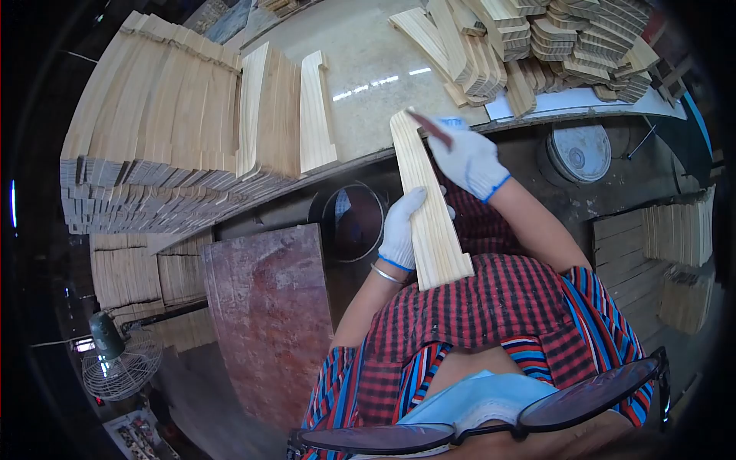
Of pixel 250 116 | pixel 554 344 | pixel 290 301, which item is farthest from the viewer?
pixel 290 301

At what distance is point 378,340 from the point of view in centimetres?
24.8

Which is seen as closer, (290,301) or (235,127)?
(235,127)

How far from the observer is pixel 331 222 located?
0.995 m

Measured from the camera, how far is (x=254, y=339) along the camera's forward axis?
75.7 cm

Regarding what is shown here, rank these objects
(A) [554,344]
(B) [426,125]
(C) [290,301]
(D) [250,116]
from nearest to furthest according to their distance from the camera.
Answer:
1. (A) [554,344]
2. (B) [426,125]
3. (D) [250,116]
4. (C) [290,301]

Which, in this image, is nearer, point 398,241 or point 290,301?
point 398,241

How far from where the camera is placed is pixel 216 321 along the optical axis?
2.741 ft

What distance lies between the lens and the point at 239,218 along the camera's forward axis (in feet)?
4.339

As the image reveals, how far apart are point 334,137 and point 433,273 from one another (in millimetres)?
309

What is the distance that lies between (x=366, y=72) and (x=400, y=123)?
6.55 inches

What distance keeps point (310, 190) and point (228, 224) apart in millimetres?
694

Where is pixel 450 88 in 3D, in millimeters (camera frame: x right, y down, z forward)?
(139, -251, 352)

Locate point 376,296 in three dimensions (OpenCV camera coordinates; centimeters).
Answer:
(0.7, 10.4, 35.4)

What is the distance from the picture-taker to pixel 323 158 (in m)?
0.414

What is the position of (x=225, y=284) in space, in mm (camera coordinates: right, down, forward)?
(-598, 228, 804)

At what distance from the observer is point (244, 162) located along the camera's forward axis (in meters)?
0.342

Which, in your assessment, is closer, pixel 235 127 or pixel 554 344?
pixel 554 344

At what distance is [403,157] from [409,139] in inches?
1.31

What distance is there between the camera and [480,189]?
28.3 centimetres

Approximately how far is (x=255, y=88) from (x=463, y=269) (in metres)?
0.460

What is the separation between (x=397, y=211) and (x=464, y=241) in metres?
0.147

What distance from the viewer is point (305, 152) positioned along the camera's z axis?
0.426 metres
